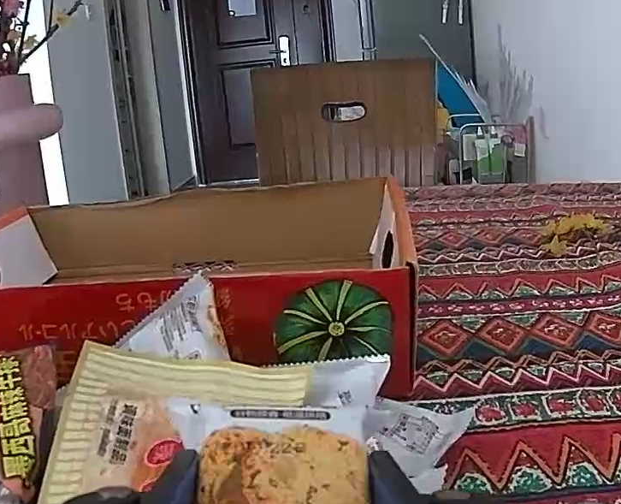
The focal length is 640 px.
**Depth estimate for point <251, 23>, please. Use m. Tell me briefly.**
Estimated at 4.7 m.

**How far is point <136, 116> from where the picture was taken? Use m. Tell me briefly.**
Roughly 3.8 m.

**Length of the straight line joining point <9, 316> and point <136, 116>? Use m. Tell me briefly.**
It comes to 3.7 m.

